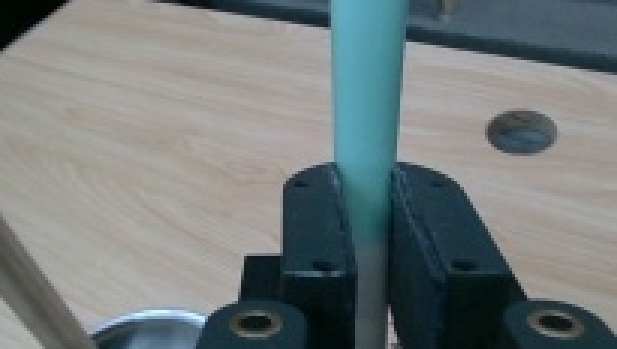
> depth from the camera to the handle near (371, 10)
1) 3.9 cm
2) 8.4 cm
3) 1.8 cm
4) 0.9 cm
2
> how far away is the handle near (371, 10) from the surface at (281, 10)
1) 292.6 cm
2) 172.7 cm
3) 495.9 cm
2
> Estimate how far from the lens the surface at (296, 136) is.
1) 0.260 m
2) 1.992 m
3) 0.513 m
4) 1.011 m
3
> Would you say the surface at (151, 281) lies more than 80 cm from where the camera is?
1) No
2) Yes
1
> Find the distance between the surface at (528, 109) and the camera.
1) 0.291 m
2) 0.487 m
2
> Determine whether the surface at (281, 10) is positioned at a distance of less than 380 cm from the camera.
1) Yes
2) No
1
